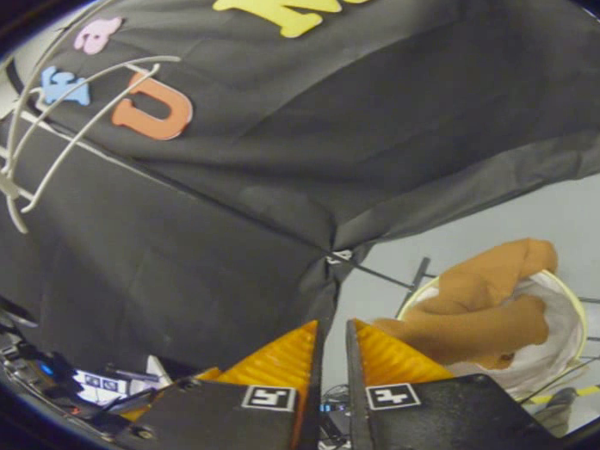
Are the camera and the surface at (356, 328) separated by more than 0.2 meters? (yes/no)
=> No
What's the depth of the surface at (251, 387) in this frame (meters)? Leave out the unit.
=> 0.073
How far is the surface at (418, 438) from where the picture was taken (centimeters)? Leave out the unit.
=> 4.6
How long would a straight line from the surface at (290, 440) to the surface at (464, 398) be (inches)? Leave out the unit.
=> 2.1
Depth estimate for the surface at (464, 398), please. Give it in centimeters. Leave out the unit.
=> 5.8
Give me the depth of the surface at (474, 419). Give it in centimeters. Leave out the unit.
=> 4.8
